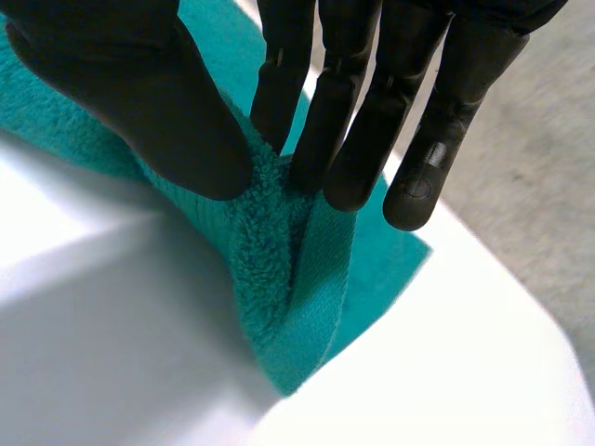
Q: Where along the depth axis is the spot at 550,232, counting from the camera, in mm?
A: 551 millimetres
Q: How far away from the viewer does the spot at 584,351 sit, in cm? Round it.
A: 58 centimetres
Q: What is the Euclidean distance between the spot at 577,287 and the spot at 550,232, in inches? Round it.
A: 4 inches
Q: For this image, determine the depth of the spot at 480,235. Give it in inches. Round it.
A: 23 inches
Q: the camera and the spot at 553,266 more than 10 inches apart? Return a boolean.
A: true
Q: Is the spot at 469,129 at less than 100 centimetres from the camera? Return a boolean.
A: true
